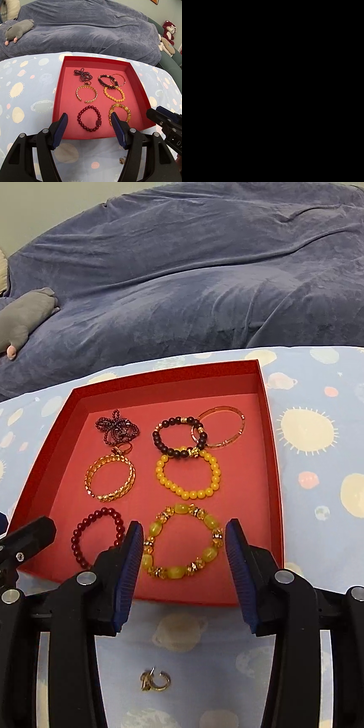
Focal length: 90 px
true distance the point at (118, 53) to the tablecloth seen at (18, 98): 88 centimeters
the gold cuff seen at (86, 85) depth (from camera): 25 centimeters
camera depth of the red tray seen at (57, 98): 19 centimeters
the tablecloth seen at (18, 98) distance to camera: 19 centimeters
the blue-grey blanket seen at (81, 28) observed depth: 72 centimeters
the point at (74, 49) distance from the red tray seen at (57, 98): 65 centimeters
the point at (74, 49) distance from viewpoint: 70 centimeters
